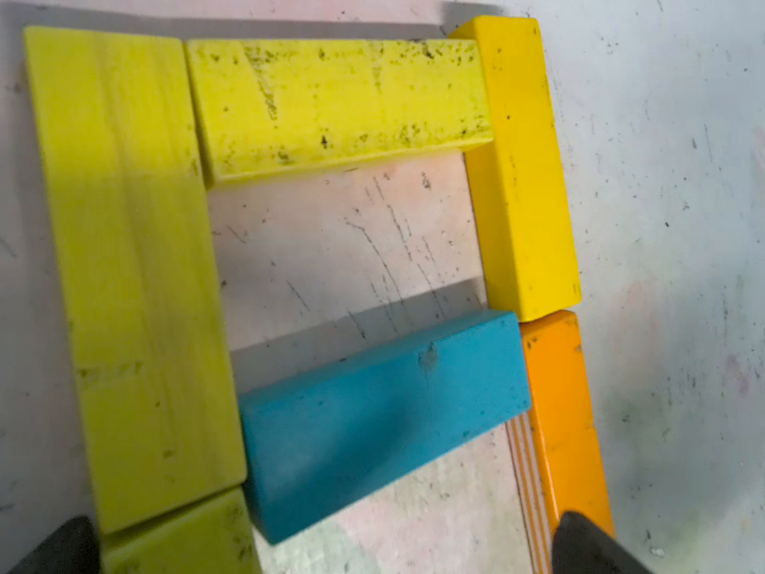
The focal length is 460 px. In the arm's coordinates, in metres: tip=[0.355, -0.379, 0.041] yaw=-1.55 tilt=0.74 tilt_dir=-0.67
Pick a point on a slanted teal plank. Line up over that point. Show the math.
Slanted teal plank: at (382, 417)
Going straight down, the gripper lands at: (298, 500)
Error right in the image ≈ 0.022 m
Error up in the image ≈ 0.015 m
Image right, in the arm's axes = (cos(yaw), sin(yaw)) = (cos(-1.55), sin(-1.55)) = (0.021, -1.000)
Image up, in the arm's axes = (-sin(yaw), cos(yaw)) = (1.000, 0.021)
Move = error right × image right + error up × image up = 0.022 × (0.021, -1.000) + 0.015 × (1.000, 0.021) = (0.015, -0.022) m
New position = tip + move = (0.355, -0.379) + (0.015, -0.022) = (0.370, -0.401) m
Length of the move = √(0.015² + (-0.022)²) = 0.027 m
Lined up already (within 0.02 m)? 0.027 ≥ 0.02, so no
